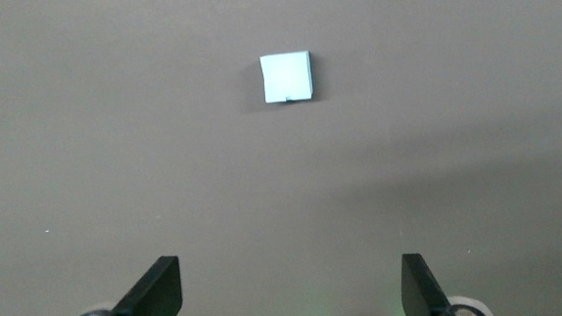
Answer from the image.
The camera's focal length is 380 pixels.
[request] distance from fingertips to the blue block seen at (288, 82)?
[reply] 0.359 m
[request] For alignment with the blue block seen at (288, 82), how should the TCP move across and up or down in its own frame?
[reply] left: 0.027 m, up: 0.103 m
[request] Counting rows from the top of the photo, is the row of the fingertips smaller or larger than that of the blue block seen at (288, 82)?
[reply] larger
